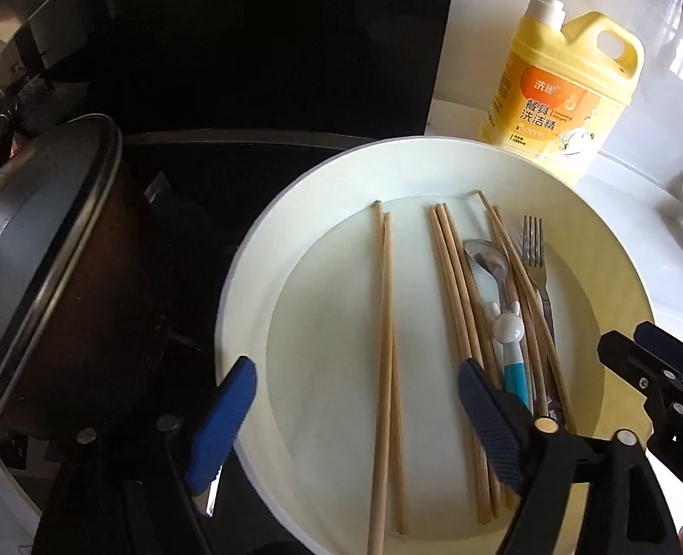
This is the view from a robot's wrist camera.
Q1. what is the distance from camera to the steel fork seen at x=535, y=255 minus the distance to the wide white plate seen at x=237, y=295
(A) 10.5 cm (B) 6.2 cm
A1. B

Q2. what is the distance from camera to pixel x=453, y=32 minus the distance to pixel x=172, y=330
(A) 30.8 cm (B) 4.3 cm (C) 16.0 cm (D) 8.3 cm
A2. D

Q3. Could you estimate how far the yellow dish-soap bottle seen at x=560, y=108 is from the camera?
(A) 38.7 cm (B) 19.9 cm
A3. B

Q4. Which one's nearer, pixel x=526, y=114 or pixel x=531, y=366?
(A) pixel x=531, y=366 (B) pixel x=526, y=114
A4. A

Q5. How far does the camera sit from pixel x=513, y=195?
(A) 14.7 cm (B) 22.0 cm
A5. B

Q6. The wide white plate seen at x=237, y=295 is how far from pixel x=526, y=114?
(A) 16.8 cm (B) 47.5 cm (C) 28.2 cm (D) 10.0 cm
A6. C

